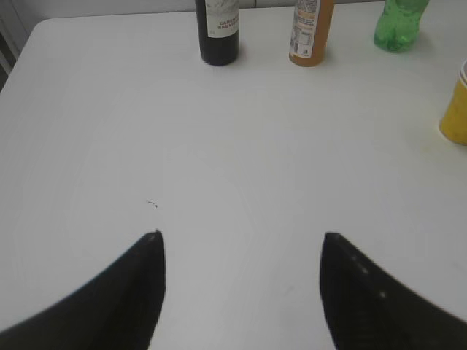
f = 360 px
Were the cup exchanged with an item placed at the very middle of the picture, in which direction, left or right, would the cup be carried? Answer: Left
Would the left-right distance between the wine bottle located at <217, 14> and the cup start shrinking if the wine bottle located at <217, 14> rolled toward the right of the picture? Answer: Yes
